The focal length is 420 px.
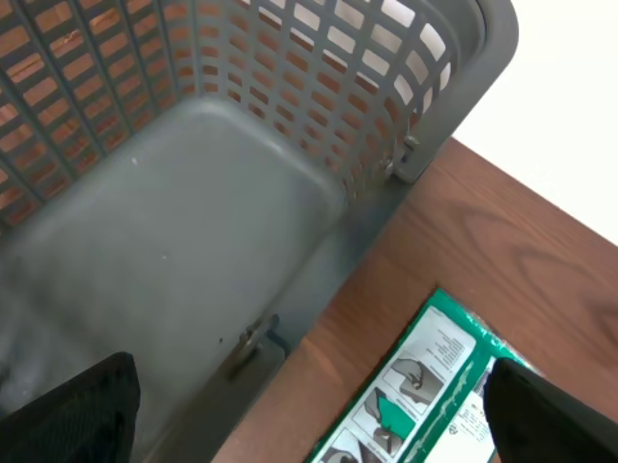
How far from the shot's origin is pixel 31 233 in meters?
0.388

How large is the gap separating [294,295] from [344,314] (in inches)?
11.10

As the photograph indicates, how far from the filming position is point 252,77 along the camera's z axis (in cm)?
41.0

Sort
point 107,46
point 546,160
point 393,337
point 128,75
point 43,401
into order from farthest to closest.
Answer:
1. point 546,160
2. point 393,337
3. point 128,75
4. point 107,46
5. point 43,401

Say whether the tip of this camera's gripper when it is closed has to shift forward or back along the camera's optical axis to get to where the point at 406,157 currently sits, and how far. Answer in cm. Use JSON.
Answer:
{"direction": "forward", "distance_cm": 9.1}

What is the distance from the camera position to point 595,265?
51.3 cm

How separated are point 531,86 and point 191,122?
37.3 cm

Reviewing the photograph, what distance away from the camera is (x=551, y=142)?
482 mm

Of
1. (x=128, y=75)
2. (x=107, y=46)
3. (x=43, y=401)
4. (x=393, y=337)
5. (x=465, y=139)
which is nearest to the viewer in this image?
(x=43, y=401)

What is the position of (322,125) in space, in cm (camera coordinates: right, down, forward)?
(1.4, -10.6, 41.8)

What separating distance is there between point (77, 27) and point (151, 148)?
14.3 centimetres

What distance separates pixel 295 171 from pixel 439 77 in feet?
0.711

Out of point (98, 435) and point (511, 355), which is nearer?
point (98, 435)

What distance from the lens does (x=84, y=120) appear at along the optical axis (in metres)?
0.371

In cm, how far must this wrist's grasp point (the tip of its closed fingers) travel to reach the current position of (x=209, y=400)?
7.4

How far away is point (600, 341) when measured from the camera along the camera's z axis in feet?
1.542

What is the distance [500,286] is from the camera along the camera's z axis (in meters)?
0.481

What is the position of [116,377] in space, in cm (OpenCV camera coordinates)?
(-4.0, 3.0, 8.6)

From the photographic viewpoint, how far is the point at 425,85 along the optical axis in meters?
0.280

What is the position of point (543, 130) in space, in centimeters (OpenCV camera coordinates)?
(27.2, -11.7, 47.7)

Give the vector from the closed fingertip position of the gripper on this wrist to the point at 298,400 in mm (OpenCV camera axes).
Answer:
(-11, 127, 302)

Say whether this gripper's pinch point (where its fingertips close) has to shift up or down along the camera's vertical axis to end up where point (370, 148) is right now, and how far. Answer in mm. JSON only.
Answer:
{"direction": "up", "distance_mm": 109}

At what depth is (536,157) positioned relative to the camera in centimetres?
50.8

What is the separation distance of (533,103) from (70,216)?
501 millimetres

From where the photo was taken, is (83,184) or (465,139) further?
(465,139)

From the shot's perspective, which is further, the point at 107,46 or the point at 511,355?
the point at 511,355

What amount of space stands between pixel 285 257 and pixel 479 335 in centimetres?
22.1
